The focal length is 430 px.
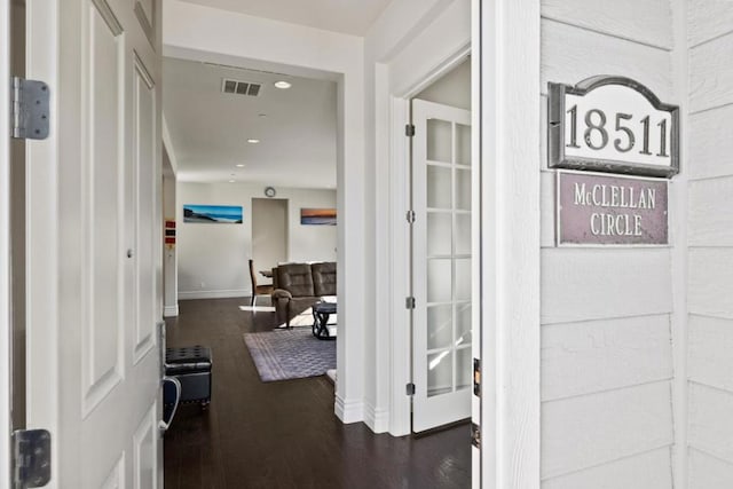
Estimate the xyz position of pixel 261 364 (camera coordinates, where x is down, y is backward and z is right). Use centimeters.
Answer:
(132, -468, -115)

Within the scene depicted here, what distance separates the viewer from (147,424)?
1220mm

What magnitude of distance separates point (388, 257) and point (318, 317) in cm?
336

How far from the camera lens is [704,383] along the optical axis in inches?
40.4

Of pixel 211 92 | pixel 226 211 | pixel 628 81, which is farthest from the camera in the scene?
pixel 226 211

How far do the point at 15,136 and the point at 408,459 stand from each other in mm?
2536

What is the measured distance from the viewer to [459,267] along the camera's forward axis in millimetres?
3100

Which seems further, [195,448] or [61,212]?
[195,448]

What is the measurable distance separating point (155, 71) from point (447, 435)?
2697mm

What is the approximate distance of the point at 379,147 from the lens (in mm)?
2893

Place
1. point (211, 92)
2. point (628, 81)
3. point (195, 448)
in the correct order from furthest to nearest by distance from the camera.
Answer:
point (211, 92) → point (195, 448) → point (628, 81)

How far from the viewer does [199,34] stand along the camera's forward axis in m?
2.65

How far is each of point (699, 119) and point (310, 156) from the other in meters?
6.22

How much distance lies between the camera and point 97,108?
0.87 meters

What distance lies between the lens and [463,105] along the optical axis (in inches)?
124

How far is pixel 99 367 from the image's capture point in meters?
0.87

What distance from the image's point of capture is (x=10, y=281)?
2.10 feet

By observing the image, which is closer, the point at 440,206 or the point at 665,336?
the point at 665,336

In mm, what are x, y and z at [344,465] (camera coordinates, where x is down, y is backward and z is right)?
(1303, -2518, -132)

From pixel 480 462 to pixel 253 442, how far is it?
230 cm

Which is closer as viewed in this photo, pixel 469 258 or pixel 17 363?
pixel 17 363

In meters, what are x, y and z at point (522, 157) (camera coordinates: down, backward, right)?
(-0.18, -0.90, 0.33)

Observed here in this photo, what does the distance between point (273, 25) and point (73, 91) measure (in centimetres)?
239
